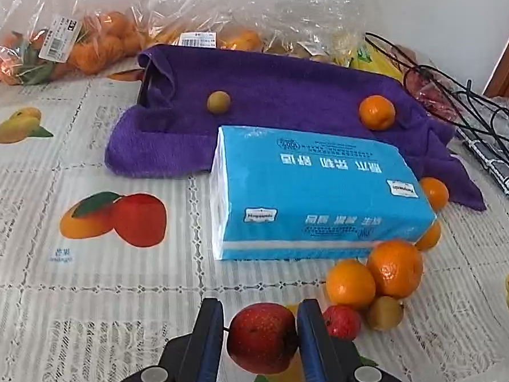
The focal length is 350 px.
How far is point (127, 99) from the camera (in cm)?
35.4
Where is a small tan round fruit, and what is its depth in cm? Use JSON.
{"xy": [386, 312], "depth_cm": 21.6}
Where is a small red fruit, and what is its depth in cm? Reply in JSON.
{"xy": [263, 340], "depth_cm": 10.8}
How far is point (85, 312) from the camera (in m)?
0.195
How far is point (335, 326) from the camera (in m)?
0.203
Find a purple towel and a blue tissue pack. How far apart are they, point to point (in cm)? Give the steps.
Purple towel: pixel (168, 136), depth ≈ 26.3 cm
Blue tissue pack: pixel (288, 193), depth ≈ 21.3 cm
Offset in the image plane ≈ 10.1 cm
Depth offset = 26.3 - 21.3 = 5.0 cm
Straight-line distance = sqrt(offset in the image plane^2 + depth offset^2) = sqrt(10.1^2 + 5.0^2) = 11.3 cm
